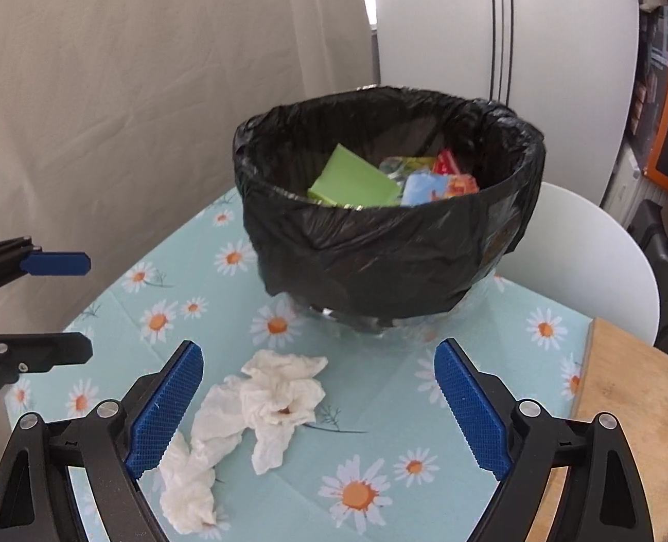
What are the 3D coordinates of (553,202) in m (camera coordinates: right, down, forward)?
(0.302, -0.089, 0.350)

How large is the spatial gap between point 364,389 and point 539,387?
0.583 feet

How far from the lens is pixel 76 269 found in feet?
0.589

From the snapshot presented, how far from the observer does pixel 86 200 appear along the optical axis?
476 mm

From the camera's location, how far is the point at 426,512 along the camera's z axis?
7.63 inches

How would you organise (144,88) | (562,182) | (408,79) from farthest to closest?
(408,79) > (562,182) > (144,88)

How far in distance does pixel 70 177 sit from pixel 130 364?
15.96 inches

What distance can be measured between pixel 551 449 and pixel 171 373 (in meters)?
0.110

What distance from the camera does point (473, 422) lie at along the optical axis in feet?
0.265

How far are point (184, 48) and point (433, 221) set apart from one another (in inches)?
26.54

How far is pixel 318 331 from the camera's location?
0.327 m

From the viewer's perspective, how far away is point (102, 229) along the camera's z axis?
532 mm

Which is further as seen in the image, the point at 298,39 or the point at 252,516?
the point at 298,39

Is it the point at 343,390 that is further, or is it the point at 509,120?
the point at 343,390

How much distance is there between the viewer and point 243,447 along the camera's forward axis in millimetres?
246

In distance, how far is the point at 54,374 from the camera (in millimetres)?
295

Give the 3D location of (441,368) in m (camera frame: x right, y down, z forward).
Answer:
(0.041, 0.037, 0.110)
